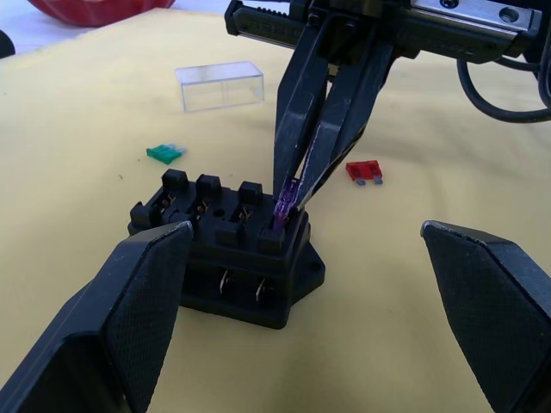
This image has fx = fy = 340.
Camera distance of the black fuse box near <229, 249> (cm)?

12.4

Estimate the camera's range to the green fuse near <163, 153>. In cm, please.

22.4

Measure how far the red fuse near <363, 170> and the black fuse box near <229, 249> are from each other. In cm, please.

11.7

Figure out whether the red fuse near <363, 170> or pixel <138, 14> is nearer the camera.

red fuse near <363, 170>

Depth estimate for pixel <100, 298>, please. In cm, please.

6.0

